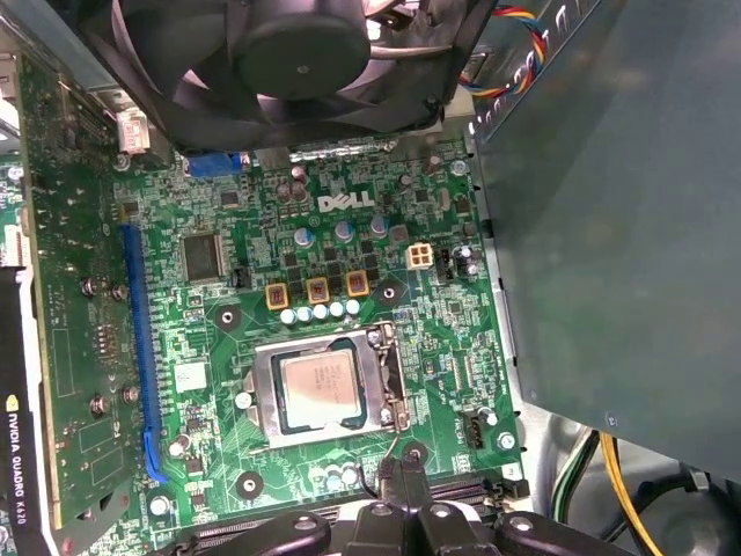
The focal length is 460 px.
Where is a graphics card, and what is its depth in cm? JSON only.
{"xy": [58, 348], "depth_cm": 14.0}
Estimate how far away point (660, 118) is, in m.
0.113
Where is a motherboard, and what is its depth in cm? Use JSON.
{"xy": [382, 232], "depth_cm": 21.2}
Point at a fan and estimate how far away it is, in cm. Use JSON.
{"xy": [301, 46], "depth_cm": 11.5}
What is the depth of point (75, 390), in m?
0.146
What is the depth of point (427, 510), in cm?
10.9
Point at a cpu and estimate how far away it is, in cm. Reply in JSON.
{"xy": [321, 388], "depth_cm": 20.5}
